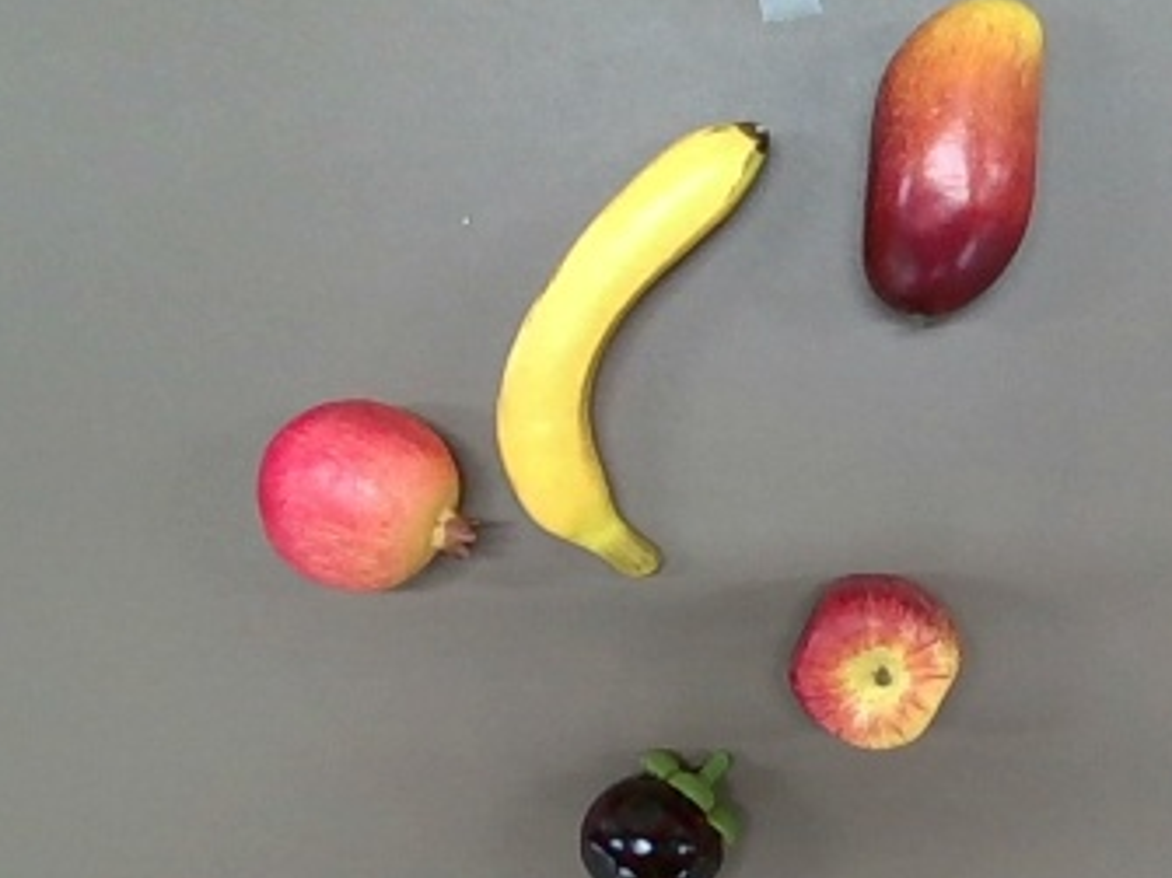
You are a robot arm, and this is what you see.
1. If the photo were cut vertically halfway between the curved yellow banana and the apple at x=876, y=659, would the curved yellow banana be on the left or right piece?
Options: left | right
left
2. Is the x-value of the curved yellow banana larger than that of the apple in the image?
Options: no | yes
no
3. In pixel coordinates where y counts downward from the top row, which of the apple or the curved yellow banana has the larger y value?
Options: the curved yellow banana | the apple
the apple
